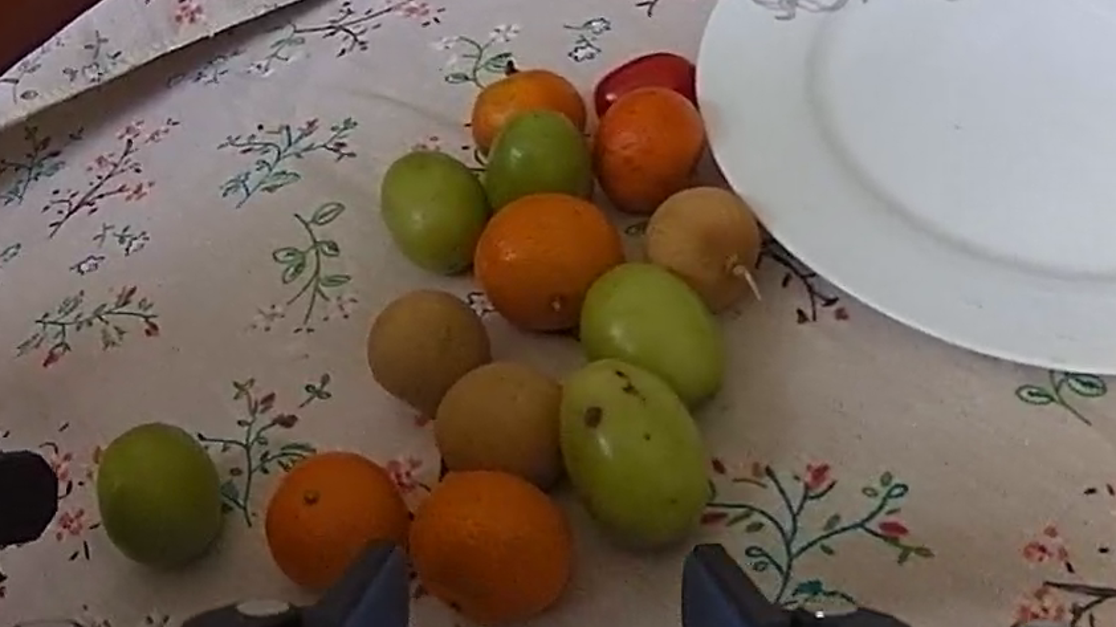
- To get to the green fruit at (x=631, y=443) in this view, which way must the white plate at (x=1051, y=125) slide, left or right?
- left
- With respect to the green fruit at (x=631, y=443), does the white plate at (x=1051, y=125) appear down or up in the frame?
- up
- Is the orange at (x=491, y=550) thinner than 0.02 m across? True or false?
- false
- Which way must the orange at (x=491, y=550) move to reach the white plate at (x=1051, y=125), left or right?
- right
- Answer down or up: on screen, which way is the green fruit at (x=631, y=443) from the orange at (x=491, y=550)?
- up
